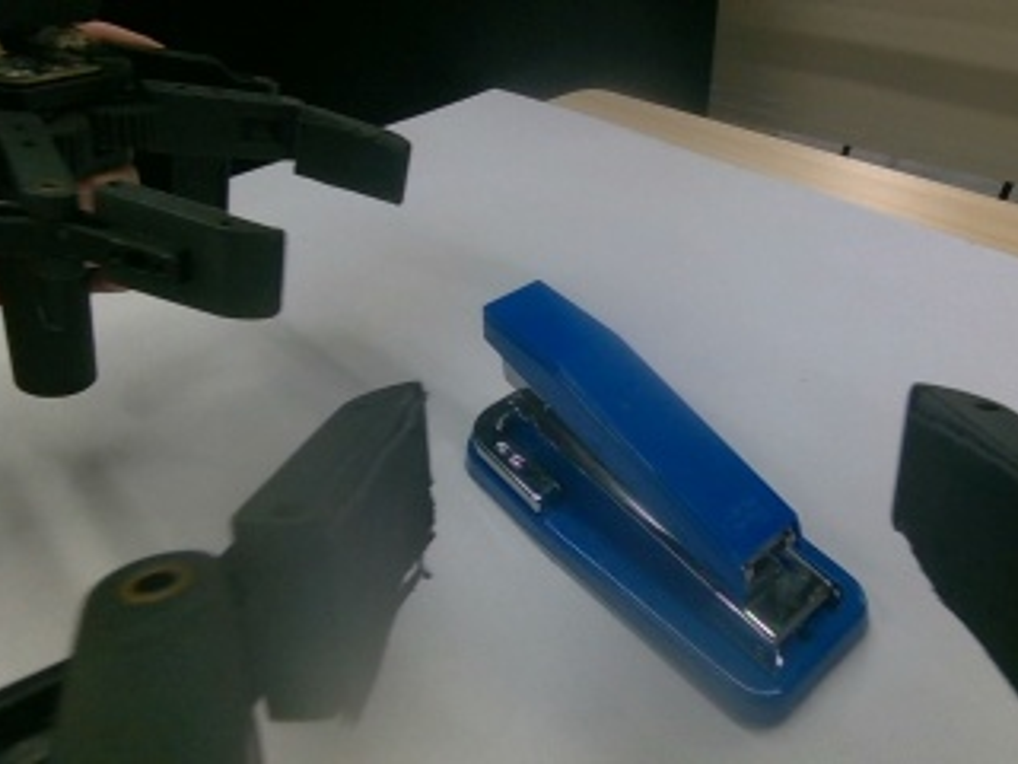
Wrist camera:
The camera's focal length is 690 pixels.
1. I want to know how far the blue stapler at (602, 463) is from the camera.
19.1 cm, roughly.
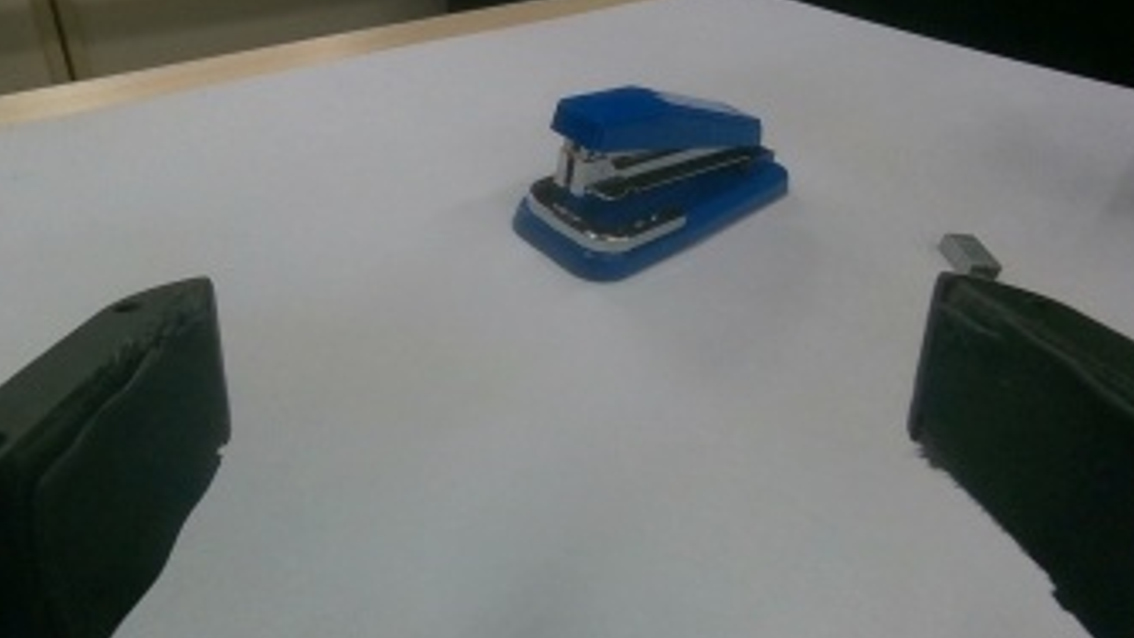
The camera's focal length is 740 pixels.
2. I want to know how far the blue top cover at (629, 117) is from the camera.
27.1 cm, roughly.
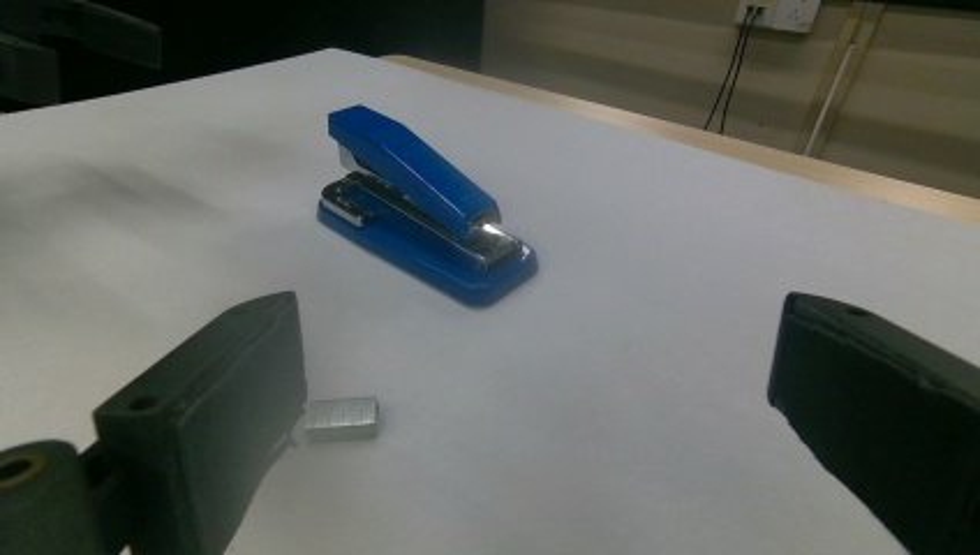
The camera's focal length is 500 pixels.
3. I want to know how far the blue stapler at (405, 206) is from the camera.
26.3 cm, roughly.
